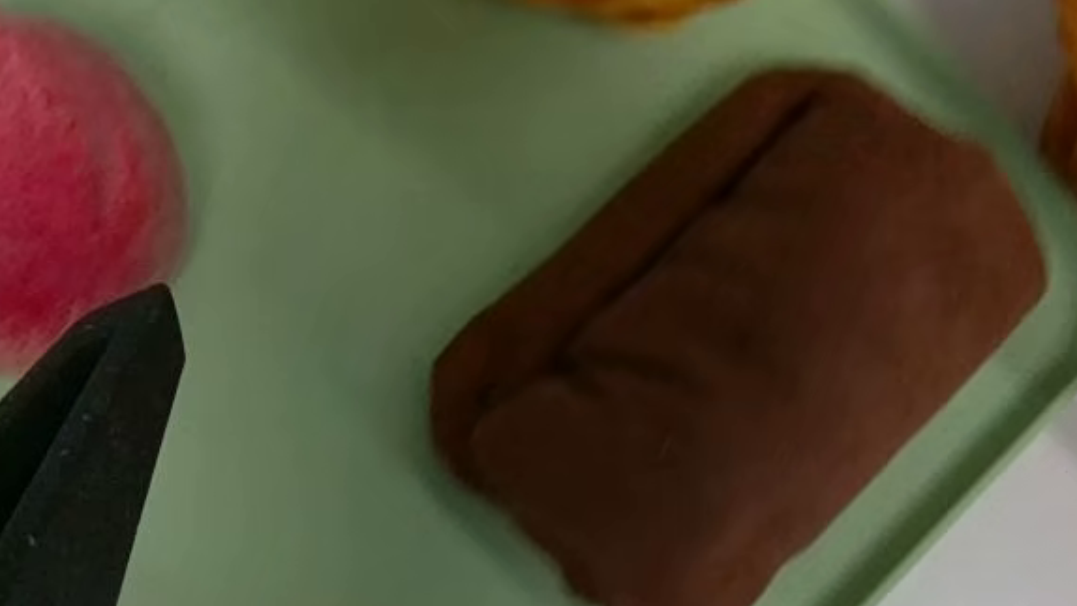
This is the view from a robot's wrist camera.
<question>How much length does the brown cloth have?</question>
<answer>roughly 0.123 meters</answer>
